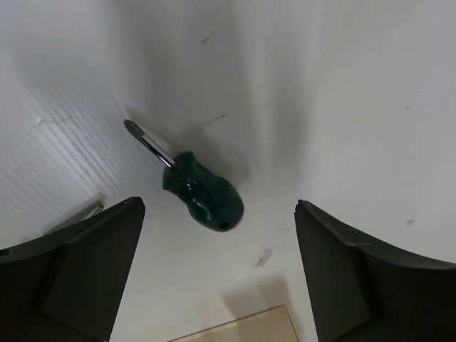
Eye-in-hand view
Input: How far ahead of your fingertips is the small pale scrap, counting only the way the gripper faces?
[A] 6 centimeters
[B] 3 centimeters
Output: [B]
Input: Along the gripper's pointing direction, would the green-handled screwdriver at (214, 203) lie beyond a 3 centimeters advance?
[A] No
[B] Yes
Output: [A]
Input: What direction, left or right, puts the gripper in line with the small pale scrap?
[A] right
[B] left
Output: [A]
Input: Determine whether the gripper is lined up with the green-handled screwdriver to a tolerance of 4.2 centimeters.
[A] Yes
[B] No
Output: [A]
